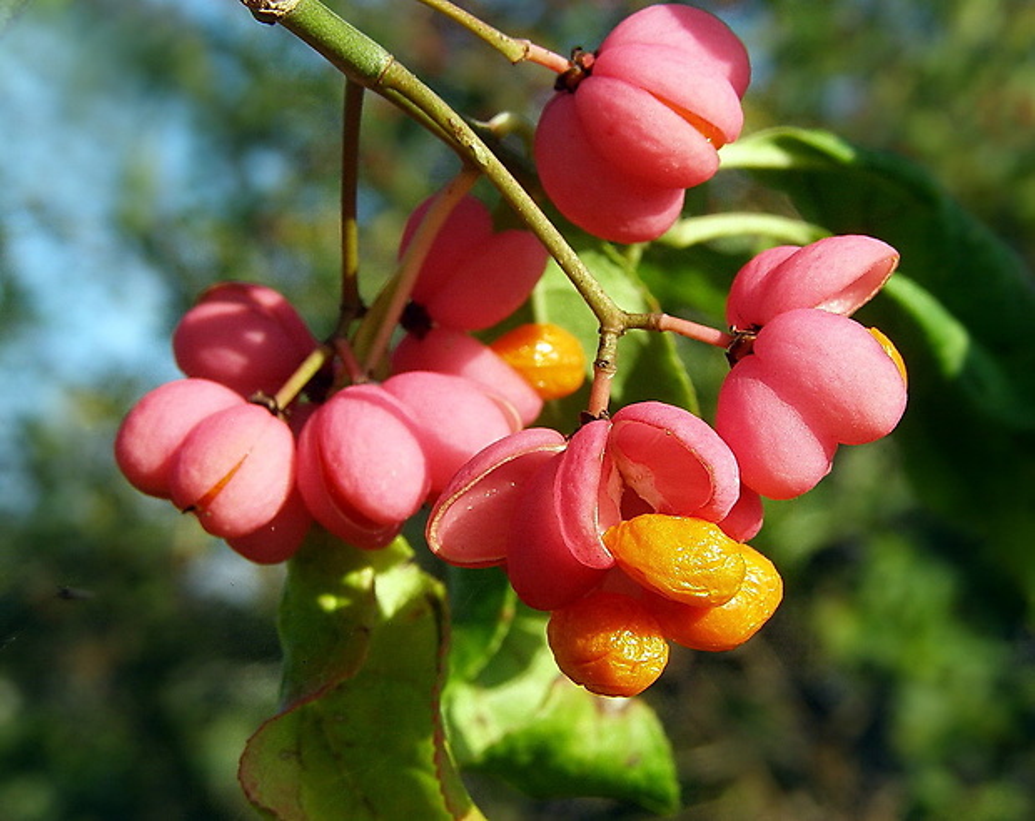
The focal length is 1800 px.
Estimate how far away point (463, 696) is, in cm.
12.0
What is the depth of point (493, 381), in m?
0.102
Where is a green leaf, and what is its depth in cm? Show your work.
Position in the image: (633, 349)
Edges: (551, 261), (691, 411)
Size in the image = sqrt((691 - 551)^2 + (411 - 261)^2) = 205 px
True size ≈ 1.3 cm
Distance = focal length * true size / size in the image = 1800 * 1.3 / 205 = 11.4 cm
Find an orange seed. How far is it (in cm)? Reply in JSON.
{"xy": [678, 558], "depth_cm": 8.4}
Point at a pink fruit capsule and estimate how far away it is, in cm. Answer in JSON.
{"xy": [807, 399], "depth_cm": 8.7}
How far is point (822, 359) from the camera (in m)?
0.087
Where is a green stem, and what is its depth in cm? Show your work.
Position in the image: (351, 212)
Edges: (341, 336), (354, 82)
Size in the image = sqrt((354 - 341)^2 + (336 - 82)^2) = 254 px
True size ≈ 1.4 cm
Distance = focal length * true size / size in the image = 1800 * 1.4 / 254 = 9.9 cm
